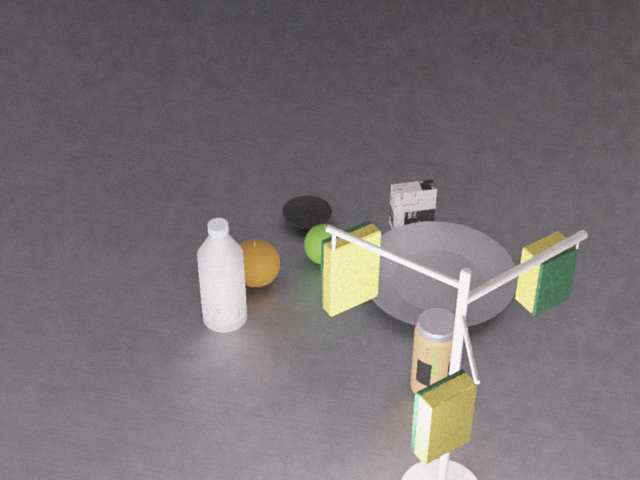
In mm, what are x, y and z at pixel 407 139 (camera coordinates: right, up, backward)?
(164, 188, -2194)

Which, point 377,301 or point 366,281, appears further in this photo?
point 377,301

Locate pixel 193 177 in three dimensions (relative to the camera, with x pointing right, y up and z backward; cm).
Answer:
(-22.8, 11.3, -211.0)

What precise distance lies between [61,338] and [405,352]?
1.746 feet

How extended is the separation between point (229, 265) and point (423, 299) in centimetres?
33.4

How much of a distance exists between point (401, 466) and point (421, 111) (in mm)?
847

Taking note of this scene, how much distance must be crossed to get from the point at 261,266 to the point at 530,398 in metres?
0.46

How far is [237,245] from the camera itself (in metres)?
1.75

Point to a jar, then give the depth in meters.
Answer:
(432,347), 1.639 meters

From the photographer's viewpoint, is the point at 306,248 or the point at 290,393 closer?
the point at 290,393

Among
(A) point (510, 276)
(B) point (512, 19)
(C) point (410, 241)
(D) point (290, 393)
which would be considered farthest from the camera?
(B) point (512, 19)

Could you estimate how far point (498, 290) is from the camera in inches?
73.87

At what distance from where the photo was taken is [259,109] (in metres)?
2.27

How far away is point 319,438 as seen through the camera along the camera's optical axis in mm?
1670

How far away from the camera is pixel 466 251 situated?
1.95 m

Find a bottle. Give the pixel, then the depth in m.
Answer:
(222, 279), 1.749 m

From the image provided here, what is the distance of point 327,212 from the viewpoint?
2.02 meters

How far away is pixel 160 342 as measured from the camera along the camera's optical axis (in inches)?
71.23

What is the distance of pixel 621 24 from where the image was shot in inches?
98.24
